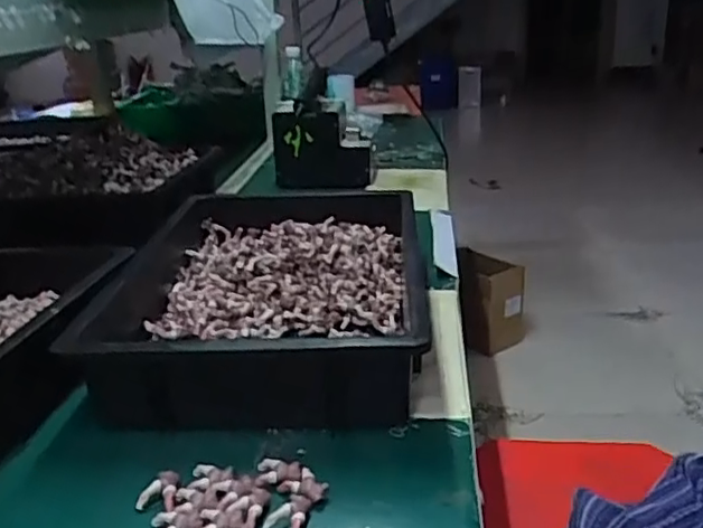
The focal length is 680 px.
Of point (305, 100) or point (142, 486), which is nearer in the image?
point (142, 486)

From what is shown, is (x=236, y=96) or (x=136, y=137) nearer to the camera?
(x=136, y=137)

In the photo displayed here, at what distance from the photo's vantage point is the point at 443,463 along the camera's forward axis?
54.1 cm

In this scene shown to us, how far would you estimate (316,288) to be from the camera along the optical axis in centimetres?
77.2

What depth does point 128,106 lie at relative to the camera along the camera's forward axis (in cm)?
171.5

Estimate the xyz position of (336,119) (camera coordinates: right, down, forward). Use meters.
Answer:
(-0.027, -0.260, 1.220)

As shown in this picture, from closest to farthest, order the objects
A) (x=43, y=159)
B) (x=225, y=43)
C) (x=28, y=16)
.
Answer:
(x=28, y=16)
(x=43, y=159)
(x=225, y=43)

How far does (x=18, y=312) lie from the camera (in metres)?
0.750

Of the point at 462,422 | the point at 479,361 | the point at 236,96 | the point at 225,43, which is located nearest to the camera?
the point at 462,422

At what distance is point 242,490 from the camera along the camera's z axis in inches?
19.81

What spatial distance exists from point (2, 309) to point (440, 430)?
20.23 inches

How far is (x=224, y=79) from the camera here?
1.831 meters

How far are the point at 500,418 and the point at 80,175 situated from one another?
123.7 cm

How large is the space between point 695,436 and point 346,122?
1.184 m

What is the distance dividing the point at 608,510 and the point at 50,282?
2.178ft

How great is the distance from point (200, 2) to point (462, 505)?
914 millimetres

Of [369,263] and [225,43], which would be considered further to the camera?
[225,43]

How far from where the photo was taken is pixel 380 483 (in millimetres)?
519

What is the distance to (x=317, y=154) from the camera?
4.119 feet

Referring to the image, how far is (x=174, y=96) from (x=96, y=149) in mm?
788

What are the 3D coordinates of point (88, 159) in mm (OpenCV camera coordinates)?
(-398, -159, 1032)

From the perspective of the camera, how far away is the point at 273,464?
52.7 centimetres

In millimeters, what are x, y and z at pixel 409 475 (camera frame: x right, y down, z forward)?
(45, 165, 529)
